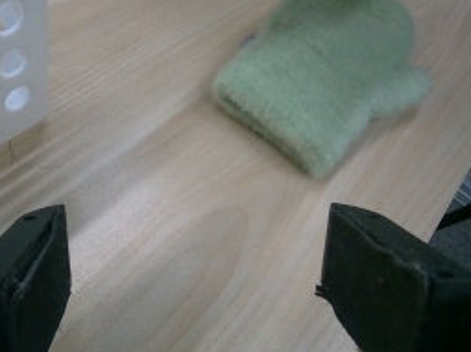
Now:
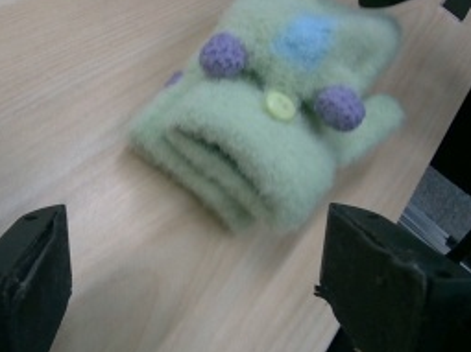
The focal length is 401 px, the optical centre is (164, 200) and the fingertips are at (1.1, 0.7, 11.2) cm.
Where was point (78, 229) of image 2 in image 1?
[171, 175]
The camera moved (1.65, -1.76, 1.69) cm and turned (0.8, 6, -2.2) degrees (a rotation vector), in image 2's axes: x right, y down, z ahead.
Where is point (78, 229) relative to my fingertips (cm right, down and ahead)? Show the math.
Same point in image 1: (171, 175)
Lens distortion: small
Corrected for the turn = (171, 175) rotated by (-0.8, -6, 2.2) degrees = (130, 180)
Disparity in x = 130 - 78 = 52 px
Pixels from centre = 130 - 164 = -34 px
Depth = (focal length * move right - pixels from centre * move ahead) / disparity = (401 * 1.65 - (-34) * 1.69) / 52 = (661.65 - (-57.46)) / 52 = 719.11 / 52 = 13.8 cm
Right of the camera = (x - centre x) * depth / focal length = (78 - 164) * 13.8 / 401 = -3.0 cm
Down from the camera = (y - centre y) * depth / focal length = (229 - 200) * 13.8 / 401 = 1.0 cm
From the fingertips = (right, down, depth) - fingertips = (-3.0, 1.0, 13.8) - (1.1, 0.7, 11.2) = (-4.1, 0.3, 2.6) cm
If I closed now, would that point be between the fingertips? no
